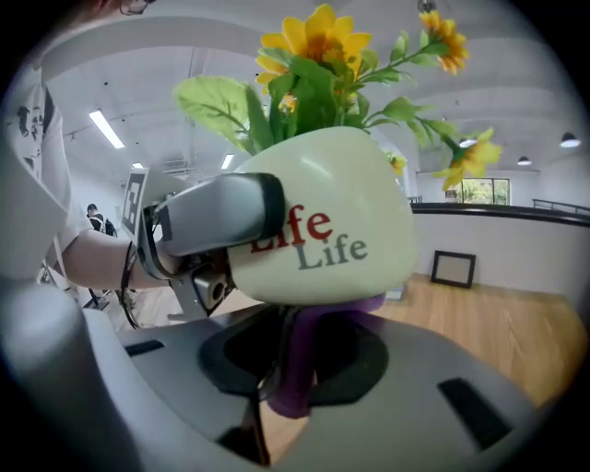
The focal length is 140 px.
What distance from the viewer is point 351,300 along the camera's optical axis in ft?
0.21

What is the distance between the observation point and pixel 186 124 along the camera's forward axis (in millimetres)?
2146

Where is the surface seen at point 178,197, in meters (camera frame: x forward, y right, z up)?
(0.062, -0.064, 0.019)

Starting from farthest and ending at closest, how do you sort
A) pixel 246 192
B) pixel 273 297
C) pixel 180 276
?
pixel 180 276 → pixel 273 297 → pixel 246 192

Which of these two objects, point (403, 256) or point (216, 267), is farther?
point (216, 267)

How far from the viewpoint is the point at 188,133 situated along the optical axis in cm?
241.5

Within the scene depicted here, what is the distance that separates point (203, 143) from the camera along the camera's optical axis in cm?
301.0

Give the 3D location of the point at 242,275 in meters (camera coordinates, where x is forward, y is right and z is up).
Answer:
(0.081, -0.032, -0.026)

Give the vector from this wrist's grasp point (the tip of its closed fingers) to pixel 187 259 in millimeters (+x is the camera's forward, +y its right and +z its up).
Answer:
(12, -102, 26)

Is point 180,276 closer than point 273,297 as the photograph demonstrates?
No

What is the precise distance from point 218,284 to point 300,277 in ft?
0.36

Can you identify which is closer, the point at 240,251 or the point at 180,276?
the point at 240,251

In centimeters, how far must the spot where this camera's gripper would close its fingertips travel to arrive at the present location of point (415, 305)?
42.5

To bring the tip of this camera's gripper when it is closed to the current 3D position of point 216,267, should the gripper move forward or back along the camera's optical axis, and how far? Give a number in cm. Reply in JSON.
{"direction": "forward", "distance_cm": 2.6}

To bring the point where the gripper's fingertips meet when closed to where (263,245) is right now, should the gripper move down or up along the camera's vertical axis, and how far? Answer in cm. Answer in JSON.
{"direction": "up", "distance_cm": 4.6}

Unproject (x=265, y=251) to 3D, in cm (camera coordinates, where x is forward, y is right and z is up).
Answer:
(7.1, -1.6, -1.0)

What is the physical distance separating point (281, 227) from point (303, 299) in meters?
0.04

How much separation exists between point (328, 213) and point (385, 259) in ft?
0.11

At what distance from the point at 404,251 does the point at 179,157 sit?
5116 millimetres

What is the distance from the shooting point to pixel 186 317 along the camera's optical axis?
4.72 inches

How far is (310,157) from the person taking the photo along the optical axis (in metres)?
0.06

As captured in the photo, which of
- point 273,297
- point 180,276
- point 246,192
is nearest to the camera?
point 246,192

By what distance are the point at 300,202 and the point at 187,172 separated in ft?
18.21

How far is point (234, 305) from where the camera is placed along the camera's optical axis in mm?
426

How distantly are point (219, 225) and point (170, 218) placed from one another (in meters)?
0.04

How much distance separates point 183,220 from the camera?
6.3 cm

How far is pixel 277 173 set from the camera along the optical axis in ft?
0.20
